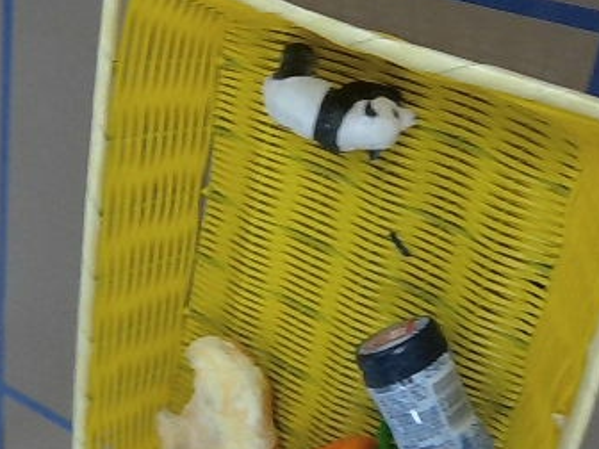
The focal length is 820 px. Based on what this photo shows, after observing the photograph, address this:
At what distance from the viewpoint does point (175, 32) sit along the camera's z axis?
1.474ft

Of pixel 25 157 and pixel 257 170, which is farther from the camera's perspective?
pixel 25 157

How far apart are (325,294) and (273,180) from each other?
0.074 meters

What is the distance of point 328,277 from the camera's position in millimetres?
485

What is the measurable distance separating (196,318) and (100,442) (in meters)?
0.106

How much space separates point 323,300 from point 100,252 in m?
0.135

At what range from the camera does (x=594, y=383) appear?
1.162ft

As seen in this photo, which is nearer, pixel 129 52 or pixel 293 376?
pixel 129 52

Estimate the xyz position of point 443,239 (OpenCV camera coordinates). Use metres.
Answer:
(0.076, 0.008, 0.438)

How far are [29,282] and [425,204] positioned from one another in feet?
1.129

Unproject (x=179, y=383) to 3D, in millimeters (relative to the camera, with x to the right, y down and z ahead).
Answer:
(-82, 108, 577)

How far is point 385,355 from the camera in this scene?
1.410 feet

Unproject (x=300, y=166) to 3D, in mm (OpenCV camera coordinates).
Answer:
(1, -33, 471)

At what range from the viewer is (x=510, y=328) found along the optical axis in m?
0.434

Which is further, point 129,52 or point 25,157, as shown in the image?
point 25,157

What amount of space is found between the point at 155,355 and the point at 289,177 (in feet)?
0.541

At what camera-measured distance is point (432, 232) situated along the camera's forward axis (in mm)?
440

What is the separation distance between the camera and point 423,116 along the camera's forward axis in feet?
1.380

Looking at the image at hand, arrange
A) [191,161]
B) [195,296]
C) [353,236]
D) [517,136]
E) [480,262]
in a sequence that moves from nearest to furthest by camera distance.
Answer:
[517,136]
[480,262]
[353,236]
[191,161]
[195,296]

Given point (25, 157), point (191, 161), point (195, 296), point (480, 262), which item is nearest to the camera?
point (480, 262)

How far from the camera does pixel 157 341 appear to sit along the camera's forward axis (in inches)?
21.71

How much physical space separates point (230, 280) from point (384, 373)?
0.134m

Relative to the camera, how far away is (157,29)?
443 millimetres
